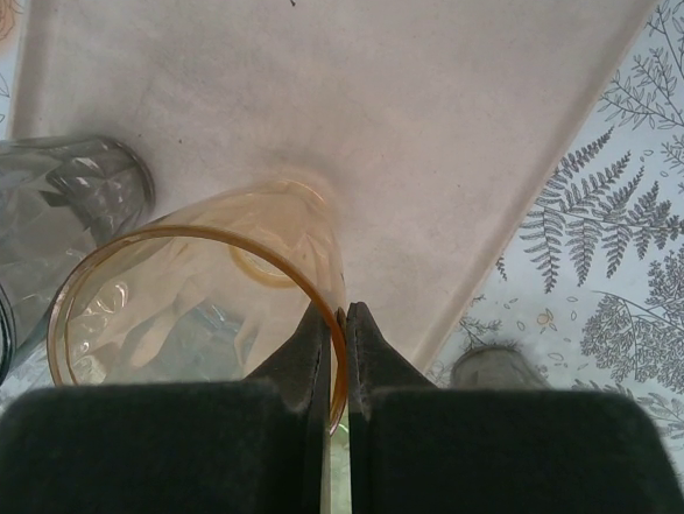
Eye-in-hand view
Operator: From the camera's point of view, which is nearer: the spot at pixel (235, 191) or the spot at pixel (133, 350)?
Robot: The spot at pixel (133, 350)
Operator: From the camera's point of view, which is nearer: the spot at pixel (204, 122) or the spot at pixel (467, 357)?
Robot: The spot at pixel (204, 122)
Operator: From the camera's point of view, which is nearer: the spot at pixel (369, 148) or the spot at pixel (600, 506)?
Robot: The spot at pixel (600, 506)
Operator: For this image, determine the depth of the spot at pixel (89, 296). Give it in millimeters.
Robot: 136 mm
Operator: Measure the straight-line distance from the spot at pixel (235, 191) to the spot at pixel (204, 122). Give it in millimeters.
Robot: 40 mm
